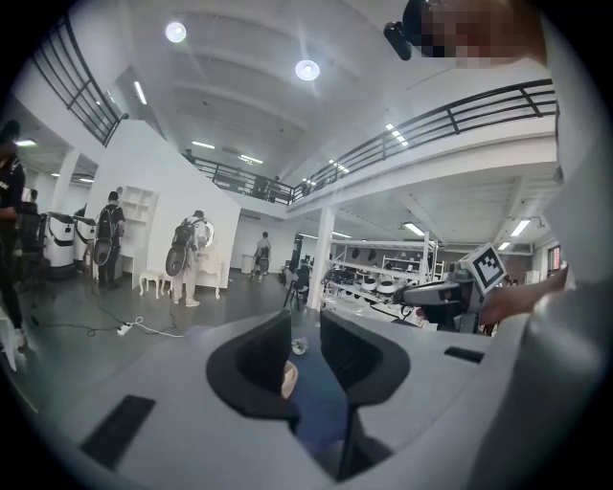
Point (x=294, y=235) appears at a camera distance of 6445 mm.
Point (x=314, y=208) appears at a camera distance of 3824 mm.
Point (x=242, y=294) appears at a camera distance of 3251 mm.
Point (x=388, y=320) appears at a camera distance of 2120 mm.
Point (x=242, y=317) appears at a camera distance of 2200 mm.
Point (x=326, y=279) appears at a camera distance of 3029 mm.
